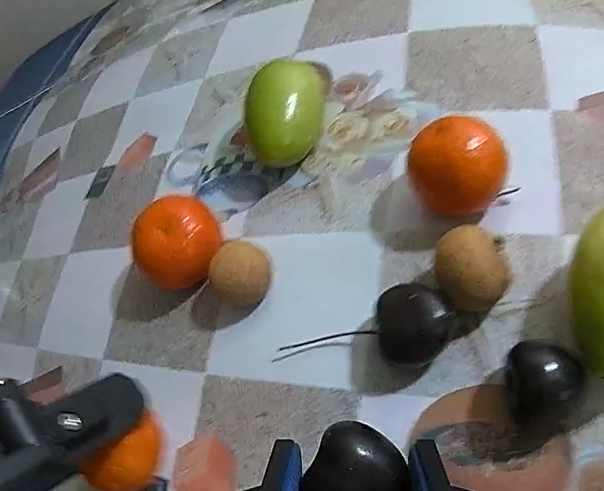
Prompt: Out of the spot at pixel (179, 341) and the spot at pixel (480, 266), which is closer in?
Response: the spot at pixel (480, 266)

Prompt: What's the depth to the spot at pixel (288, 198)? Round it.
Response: about 20 cm

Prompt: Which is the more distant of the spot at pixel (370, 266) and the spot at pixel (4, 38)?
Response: the spot at pixel (4, 38)

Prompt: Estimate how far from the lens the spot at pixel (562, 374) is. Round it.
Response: about 11 cm

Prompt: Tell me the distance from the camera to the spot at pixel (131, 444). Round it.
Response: about 14 cm

